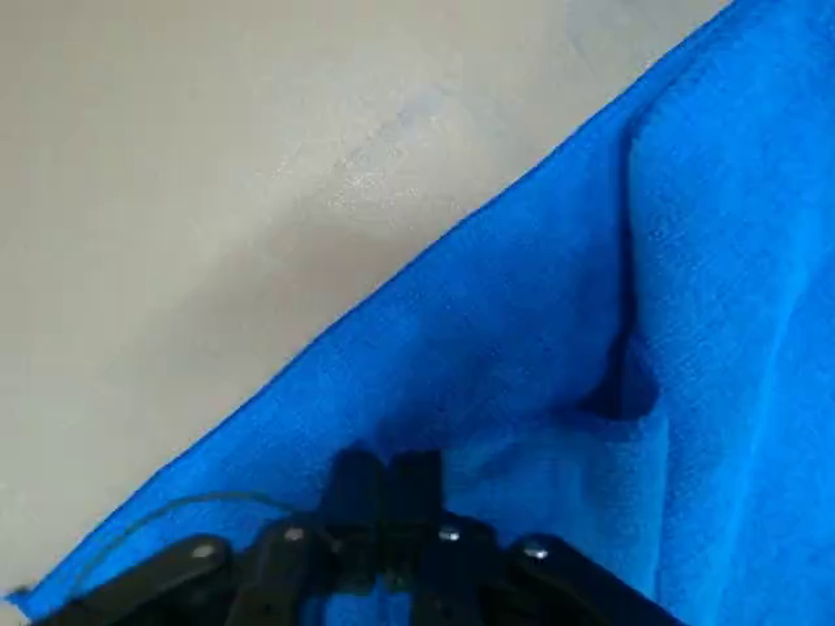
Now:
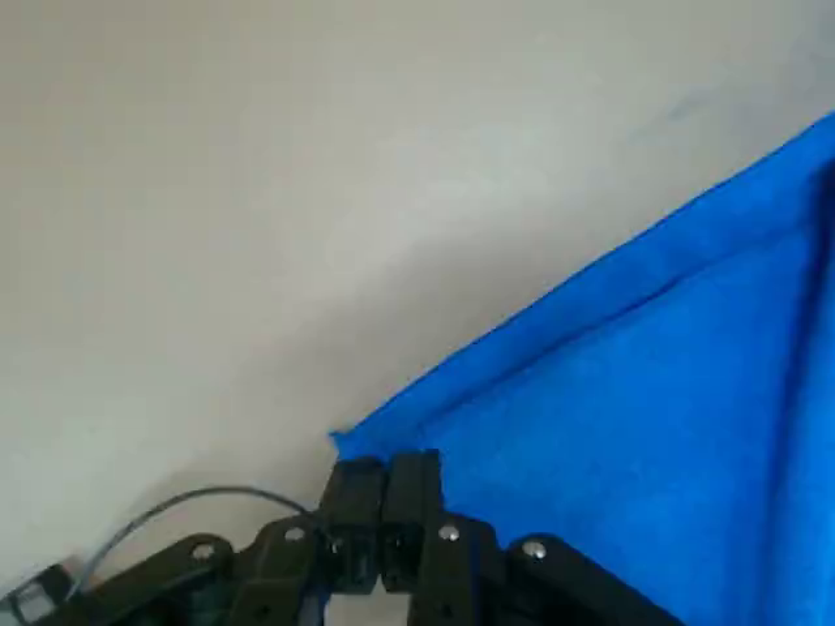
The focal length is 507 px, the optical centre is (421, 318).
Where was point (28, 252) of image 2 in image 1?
out of view
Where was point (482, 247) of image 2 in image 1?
[177, 318]
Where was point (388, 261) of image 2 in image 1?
[51, 349]
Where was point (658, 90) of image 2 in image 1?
[383, 88]
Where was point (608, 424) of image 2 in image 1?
hidden
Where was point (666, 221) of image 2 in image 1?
[412, 264]
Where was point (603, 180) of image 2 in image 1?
[326, 215]
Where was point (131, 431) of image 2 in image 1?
out of view
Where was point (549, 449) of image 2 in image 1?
hidden
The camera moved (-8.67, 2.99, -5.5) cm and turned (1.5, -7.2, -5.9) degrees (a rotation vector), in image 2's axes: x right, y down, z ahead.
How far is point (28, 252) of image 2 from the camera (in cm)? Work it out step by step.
Match in image 1: out of view, so can't triangulate
Depth: about 25.4 cm
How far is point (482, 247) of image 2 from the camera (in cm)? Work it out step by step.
Match in image 1: (177, 318)
Lens distortion: small
With the camera's turn undone = (177, 318) rotated by (-1.5, 7.2, 5.9) degrees = (252, 310)
Shift in x = 252 - 482 = -230 px
Pixels from centre = 252 - 421 = -169 px
Depth = (focal length * move right - pixels from centre * move ahead) / shift = (507 * (-8.67) - (-169) * (-5.5)) / (-230) = (-4395.69 - 929.5) / (-230) = -5325.19 / (-230) = 23.2 cm
